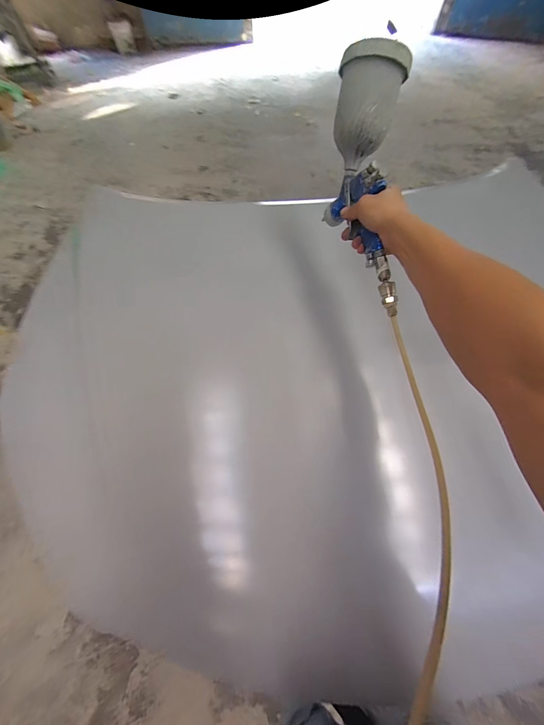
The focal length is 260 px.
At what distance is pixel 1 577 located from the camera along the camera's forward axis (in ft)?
3.871

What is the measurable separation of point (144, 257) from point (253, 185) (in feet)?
6.896

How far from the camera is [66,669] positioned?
1.054 meters

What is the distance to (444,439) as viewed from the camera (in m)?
0.546

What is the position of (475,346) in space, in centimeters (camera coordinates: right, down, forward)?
(19.6, -1.5, 25.1)

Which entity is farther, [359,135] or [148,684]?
[148,684]

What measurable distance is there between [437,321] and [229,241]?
0.677 metres

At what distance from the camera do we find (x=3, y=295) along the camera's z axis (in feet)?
6.186

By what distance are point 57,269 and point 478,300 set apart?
0.843 m

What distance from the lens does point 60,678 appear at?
1040 millimetres

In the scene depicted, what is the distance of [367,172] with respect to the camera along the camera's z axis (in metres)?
0.419

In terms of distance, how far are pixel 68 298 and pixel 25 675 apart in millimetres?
1514

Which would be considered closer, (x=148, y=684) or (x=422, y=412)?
(x=422, y=412)

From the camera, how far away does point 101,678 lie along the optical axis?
40.31 inches

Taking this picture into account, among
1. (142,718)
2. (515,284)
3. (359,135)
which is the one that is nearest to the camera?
(515,284)

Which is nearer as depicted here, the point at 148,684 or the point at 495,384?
the point at 495,384

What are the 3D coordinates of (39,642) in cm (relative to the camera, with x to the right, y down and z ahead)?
(-93.9, 113.0, 105.0)

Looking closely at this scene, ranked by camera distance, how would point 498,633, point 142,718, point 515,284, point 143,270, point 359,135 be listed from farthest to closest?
point 142,718 → point 143,270 → point 498,633 → point 359,135 → point 515,284

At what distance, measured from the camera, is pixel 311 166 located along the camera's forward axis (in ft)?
7.709

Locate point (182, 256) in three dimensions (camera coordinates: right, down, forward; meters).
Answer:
(-0.269, -0.321, 0.785)

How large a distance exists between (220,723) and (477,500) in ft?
4.258

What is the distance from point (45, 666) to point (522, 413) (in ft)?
5.941

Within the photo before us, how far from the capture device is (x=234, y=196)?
2.313 m
